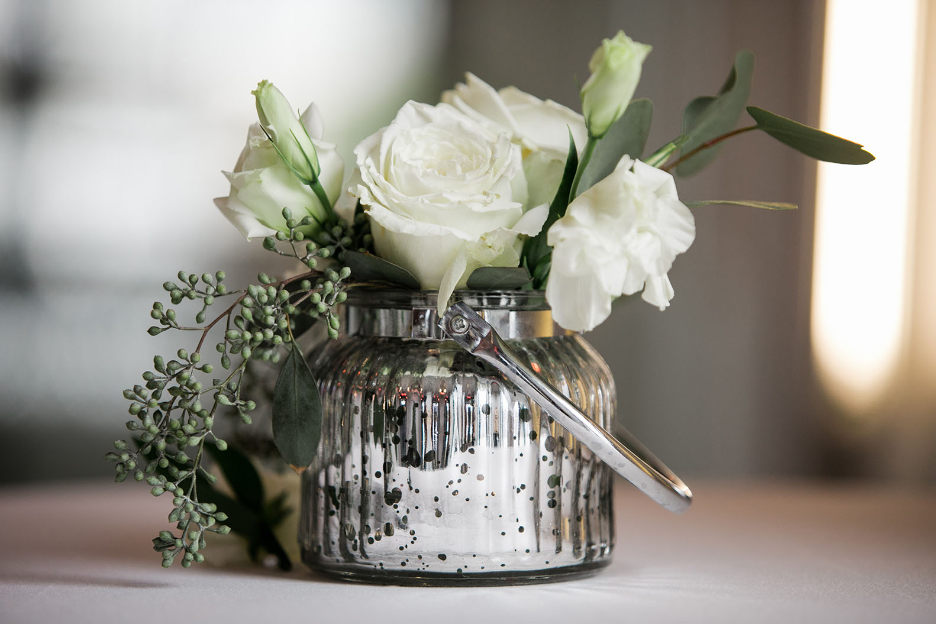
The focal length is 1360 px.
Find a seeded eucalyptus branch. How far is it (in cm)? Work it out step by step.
Pixel: (242, 340)
Edge pixels: (152, 540), (335, 220)
Apparent span = sqrt((335 - 152)**2 + (540 - 220)**2) = 369 px
Physical span ~ 11.5 cm
Depth = focal length * physical span / apparent span = 1360 * 11.5 / 369 = 42.4 cm
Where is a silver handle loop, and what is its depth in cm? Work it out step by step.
Pixel: (568, 413)
Edge pixels: (445, 313), (688, 506)
Apparent span = sqrt((688 - 445)**2 + (506 - 313)**2) = 310 px
Physical span ~ 9.7 cm
Depth = focal length * physical span / apparent span = 1360 * 9.7 / 310 = 42.6 cm
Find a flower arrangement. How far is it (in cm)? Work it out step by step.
Pixel: (421, 235)
Edge pixels: (107, 453), (752, 61)
Apparent span = sqrt((752 - 107)**2 + (453 - 61)**2) = 755 px
Physical span ~ 24.0 cm
Depth = focal length * physical span / apparent span = 1360 * 24.0 / 755 = 43.2 cm
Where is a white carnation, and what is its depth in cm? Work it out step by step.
Pixel: (617, 244)
Edge pixels: (557, 321), (669, 175)
Apparent span = sqrt((669 - 557)**2 + (321 - 175)**2) = 184 px
Physical span ~ 5.5 cm
Depth = focal length * physical span / apparent span = 1360 * 5.5 / 184 = 40.7 cm
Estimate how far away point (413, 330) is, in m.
0.44
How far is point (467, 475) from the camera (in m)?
0.43
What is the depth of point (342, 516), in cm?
44.2
